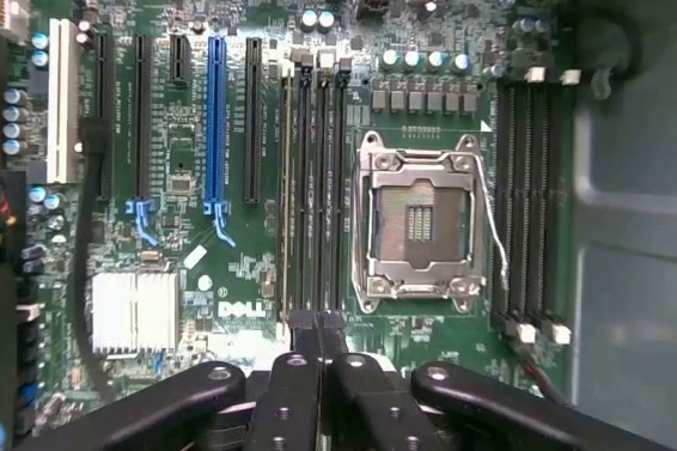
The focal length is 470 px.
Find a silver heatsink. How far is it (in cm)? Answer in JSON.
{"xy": [135, 310], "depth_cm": 25.5}
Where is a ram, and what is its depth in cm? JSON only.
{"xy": [288, 189], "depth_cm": 26.5}
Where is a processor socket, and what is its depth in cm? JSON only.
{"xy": [420, 213], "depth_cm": 26.9}
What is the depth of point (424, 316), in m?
0.272
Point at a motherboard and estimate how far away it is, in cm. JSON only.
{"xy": [188, 249], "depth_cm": 26.5}
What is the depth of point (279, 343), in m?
0.267
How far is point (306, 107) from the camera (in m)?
0.263
